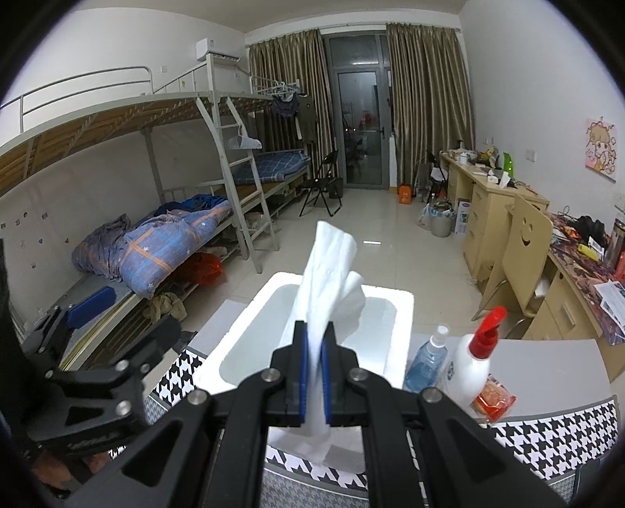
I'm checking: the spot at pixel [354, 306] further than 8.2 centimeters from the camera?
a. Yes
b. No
a
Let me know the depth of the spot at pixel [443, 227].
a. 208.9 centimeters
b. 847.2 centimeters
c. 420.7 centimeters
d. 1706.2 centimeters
a
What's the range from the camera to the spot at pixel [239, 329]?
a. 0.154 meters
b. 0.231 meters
b
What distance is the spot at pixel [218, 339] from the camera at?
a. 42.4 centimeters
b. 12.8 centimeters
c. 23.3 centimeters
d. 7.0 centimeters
a
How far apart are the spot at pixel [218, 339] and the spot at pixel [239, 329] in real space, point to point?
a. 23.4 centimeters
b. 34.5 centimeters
a
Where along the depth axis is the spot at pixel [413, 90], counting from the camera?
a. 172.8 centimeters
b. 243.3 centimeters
b
